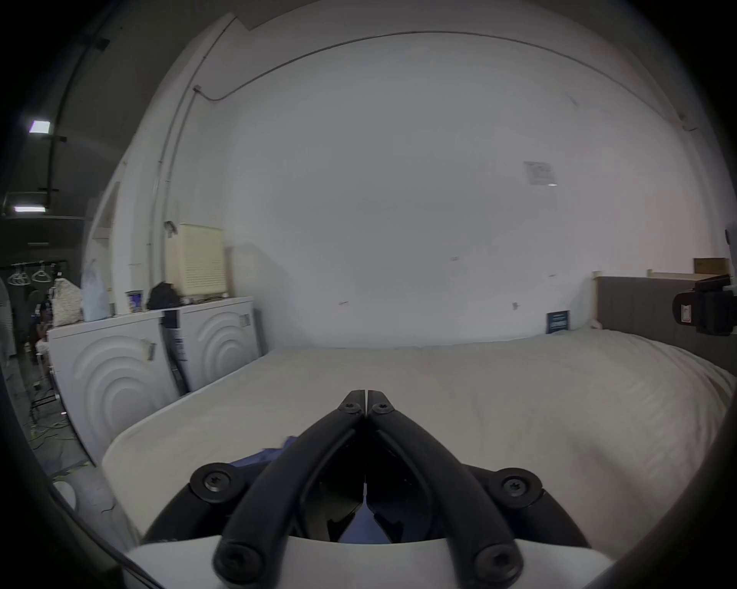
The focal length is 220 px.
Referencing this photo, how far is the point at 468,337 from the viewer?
111.3cm

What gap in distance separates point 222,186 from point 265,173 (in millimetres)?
496

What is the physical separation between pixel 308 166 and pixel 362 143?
1.262 ft

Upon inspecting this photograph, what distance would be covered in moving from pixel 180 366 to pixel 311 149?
4.888ft

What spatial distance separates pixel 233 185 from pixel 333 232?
1.03 m

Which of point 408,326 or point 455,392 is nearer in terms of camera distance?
point 455,392

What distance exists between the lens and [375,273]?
1.21 m

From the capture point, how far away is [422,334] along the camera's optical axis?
1171 millimetres

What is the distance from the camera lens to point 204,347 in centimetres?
85.8

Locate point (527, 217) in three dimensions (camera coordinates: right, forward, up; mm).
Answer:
(909, 984, 449)

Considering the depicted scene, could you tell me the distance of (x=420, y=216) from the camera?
3.689 feet

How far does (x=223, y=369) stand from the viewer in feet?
3.16

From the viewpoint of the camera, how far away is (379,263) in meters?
1.20

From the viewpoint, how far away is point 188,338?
0.77m

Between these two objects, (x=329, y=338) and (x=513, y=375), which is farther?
(x=329, y=338)

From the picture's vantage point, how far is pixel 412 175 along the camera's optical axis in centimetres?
111.2

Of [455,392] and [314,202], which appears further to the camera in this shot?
[314,202]

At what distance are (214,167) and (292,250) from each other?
1286 mm

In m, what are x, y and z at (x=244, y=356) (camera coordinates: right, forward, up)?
(-0.744, 1.145, -0.367)

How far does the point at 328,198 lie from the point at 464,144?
0.90 metres

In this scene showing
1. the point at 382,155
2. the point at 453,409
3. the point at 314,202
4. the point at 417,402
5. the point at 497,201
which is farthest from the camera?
the point at 314,202

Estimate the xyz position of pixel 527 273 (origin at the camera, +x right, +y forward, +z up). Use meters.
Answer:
(0.889, 1.012, 0.124)

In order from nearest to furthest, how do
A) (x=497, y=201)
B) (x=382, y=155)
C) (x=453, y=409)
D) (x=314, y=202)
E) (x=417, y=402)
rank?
(x=453, y=409), (x=417, y=402), (x=497, y=201), (x=382, y=155), (x=314, y=202)
